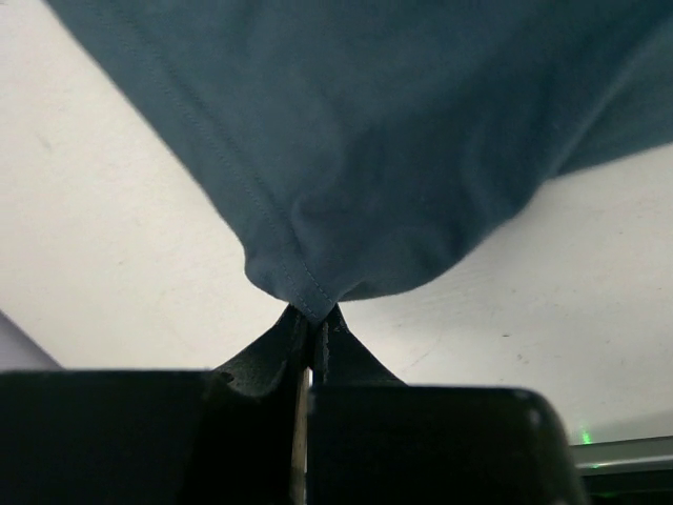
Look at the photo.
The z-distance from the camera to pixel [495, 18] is 12 cm.
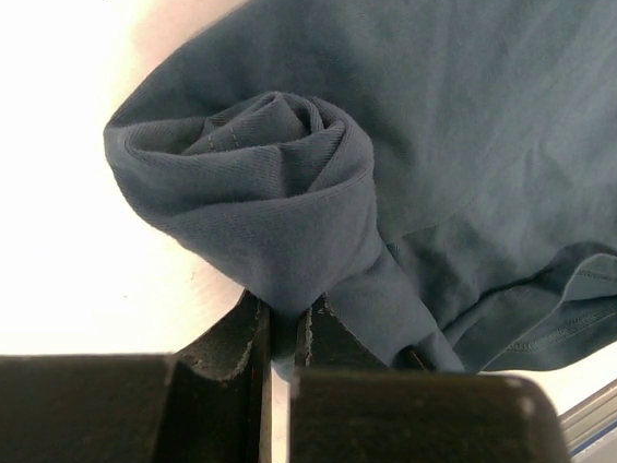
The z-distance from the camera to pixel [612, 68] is 17 cm.
